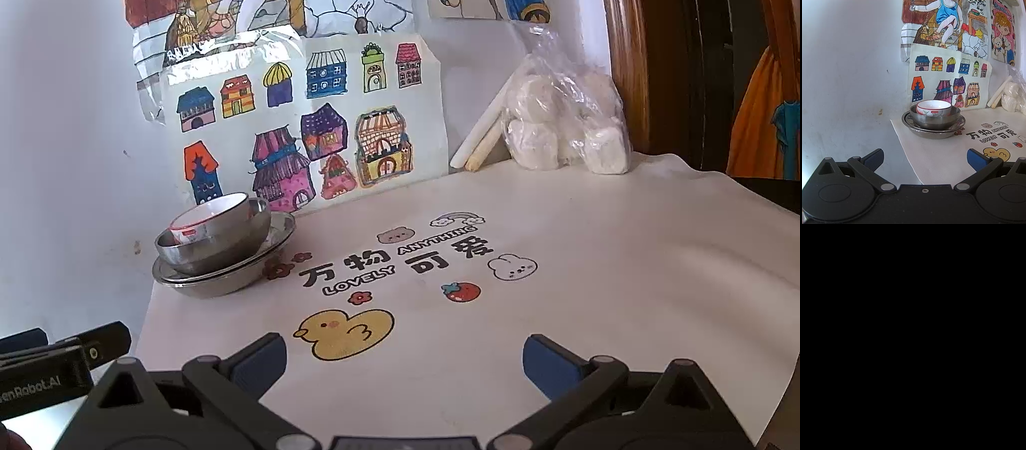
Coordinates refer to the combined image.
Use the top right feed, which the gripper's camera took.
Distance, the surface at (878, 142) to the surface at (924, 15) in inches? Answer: 17.4
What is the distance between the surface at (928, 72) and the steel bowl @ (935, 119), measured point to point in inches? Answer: 7.1
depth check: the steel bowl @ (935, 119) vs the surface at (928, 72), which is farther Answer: surface at (928, 72)
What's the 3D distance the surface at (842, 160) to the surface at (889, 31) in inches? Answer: 17.7
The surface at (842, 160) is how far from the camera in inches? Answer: 15.2
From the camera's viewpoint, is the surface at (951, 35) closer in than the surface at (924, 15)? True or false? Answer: false
